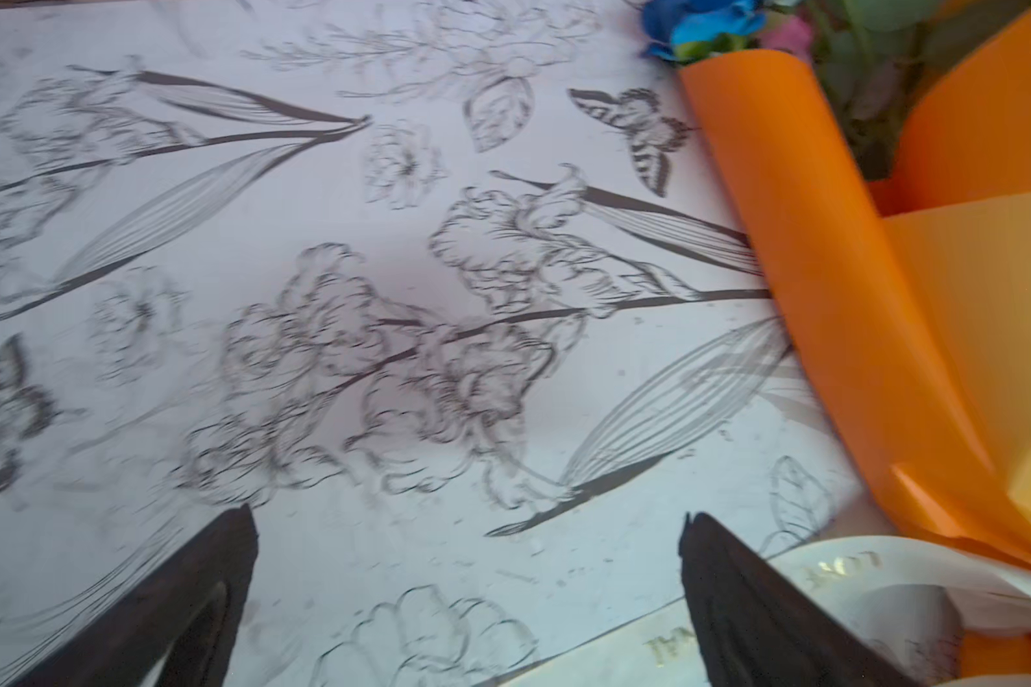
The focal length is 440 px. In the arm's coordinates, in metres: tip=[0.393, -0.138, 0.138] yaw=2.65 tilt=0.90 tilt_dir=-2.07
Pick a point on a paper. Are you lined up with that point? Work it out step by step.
Paper: at (327, 258)
Where the gripper would land if lowered vertically: (458, 521)
Error right in the image ≈ -0.079 m
Error up in the image ≈ 0.132 m
Image right, in the arm's axes = (cos(yaw), sin(yaw)) = (cos(2.65), sin(2.65)) = (-0.882, 0.472)
Image up, in the arm's axes = (-sin(yaw), cos(yaw)) = (-0.472, -0.882)
Move = error right · image right + error up · image up = -0.079 · (-0.882, 0.472) + 0.132 · (-0.472, -0.882) = (0.007, -0.154) m
Target = tip + move = (0.393, -0.138) + (0.007, -0.154) = (0.400, -0.292) m
Distance to move = √(0.007² + (-0.154)²) = 0.154 m
Lined up (within 0.02 m)? 0.154 ≥ 0.02, so no
